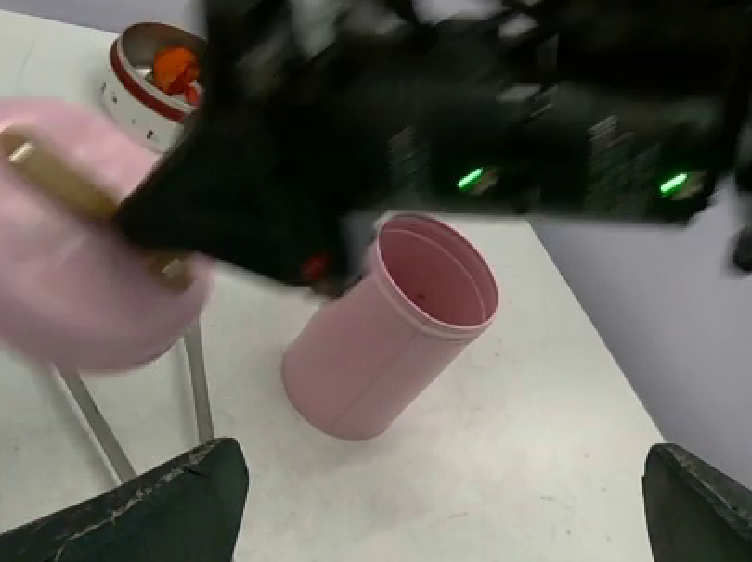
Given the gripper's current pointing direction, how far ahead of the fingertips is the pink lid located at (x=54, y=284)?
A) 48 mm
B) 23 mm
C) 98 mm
C
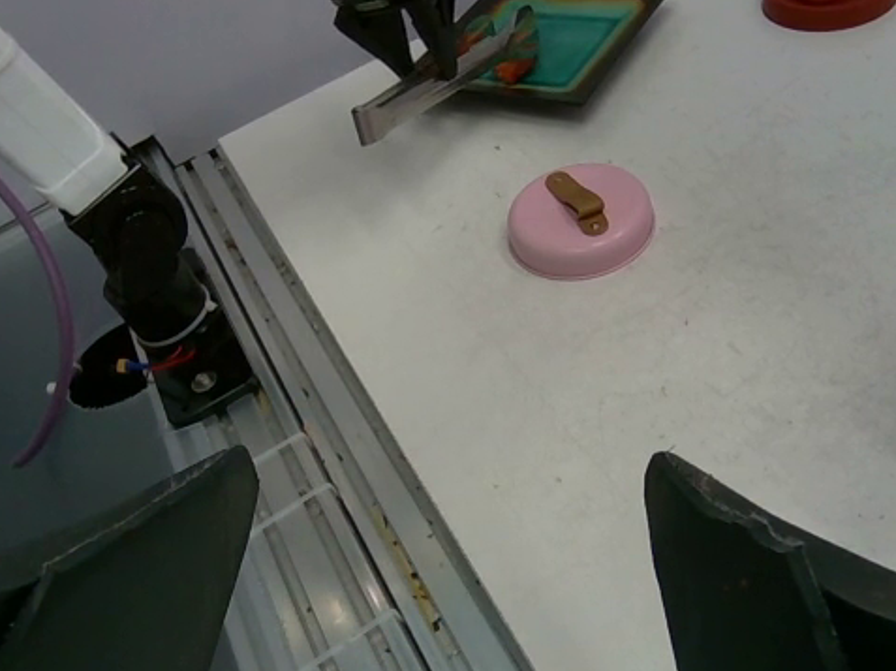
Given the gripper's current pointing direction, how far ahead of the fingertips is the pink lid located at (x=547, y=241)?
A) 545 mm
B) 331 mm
B
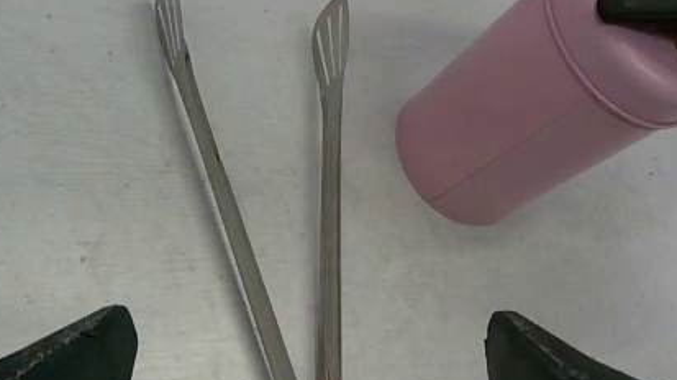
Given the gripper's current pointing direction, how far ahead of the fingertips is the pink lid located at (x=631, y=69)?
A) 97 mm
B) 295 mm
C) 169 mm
C
